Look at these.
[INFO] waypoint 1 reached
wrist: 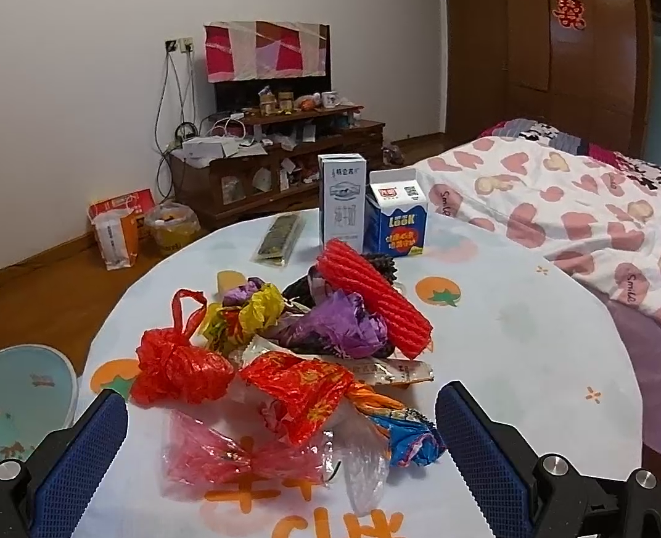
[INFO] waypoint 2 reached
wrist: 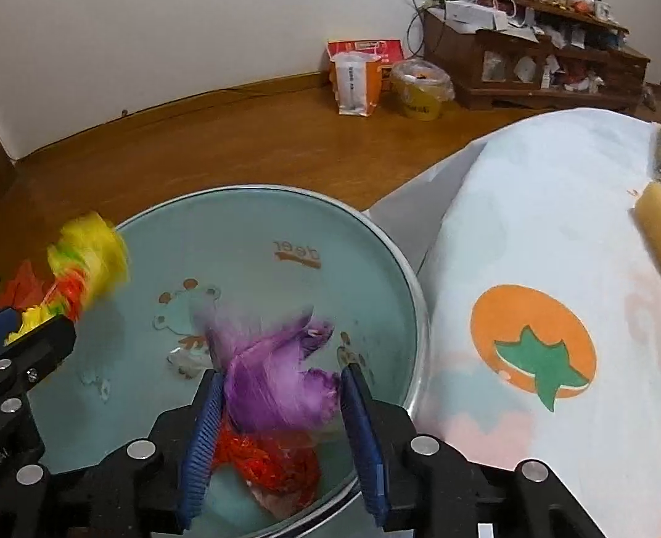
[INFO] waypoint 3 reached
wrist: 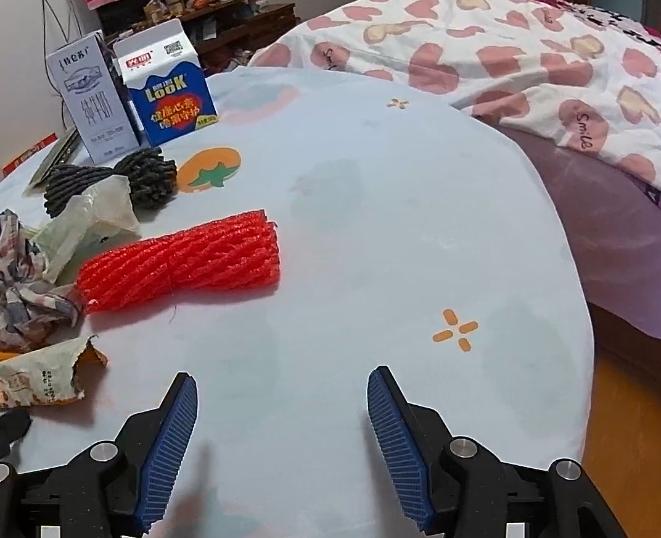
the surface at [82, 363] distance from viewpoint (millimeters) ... 166
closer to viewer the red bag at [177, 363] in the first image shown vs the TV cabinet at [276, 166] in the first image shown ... red bag
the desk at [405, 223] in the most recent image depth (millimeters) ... 206
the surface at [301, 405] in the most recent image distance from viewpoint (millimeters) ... 142
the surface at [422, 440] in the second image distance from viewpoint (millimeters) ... 80
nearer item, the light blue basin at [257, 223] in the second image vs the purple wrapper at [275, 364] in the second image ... purple wrapper
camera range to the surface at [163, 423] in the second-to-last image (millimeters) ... 82
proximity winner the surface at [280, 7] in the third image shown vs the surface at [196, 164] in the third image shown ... surface at [196, 164] in the third image shown
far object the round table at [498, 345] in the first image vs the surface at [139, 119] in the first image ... surface at [139, 119] in the first image
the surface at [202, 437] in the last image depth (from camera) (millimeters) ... 136
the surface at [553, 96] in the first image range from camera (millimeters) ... 2752
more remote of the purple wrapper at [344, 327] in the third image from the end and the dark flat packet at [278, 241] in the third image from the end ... dark flat packet
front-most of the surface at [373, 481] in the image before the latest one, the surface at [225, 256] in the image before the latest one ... surface at [373, 481] in the image before the latest one
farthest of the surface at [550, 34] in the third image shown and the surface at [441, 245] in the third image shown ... surface at [550, 34] in the third image shown
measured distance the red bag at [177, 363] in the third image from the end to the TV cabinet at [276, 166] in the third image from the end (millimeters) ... 1962
